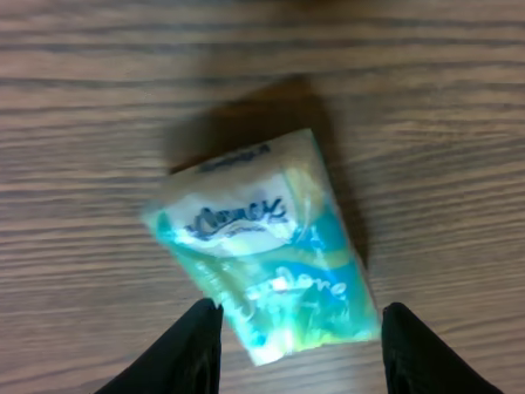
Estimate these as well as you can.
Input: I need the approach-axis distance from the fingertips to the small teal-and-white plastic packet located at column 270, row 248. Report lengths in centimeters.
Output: Approximately 2.0 centimeters.
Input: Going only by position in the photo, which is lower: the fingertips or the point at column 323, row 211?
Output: The fingertips.
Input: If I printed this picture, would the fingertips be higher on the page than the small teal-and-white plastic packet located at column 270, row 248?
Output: No.
